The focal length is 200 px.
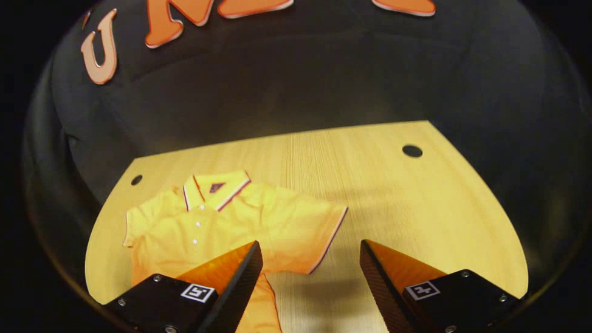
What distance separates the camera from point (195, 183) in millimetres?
421

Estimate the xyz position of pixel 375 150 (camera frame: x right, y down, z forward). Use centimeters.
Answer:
(18.2, -4.1, 42.1)

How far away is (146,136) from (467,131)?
103.9 cm

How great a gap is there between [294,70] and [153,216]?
0.489m

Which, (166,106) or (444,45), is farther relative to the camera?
(166,106)

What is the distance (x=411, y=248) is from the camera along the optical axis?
23.0 cm

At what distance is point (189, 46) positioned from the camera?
0.304 meters

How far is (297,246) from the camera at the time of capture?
0.273 meters

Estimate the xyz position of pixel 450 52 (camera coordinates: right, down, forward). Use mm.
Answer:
(389, -329, 290)

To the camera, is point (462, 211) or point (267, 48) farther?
point (267, 48)

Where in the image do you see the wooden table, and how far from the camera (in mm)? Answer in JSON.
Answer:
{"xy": [416, 205], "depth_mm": 288}

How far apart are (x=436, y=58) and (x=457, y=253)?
1.606ft

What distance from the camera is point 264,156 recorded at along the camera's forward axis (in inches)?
18.38

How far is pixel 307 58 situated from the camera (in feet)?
1.163

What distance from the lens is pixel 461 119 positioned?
425mm

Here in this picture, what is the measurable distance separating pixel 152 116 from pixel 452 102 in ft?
2.958

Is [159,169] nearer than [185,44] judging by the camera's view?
No

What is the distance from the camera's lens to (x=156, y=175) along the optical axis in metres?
0.470
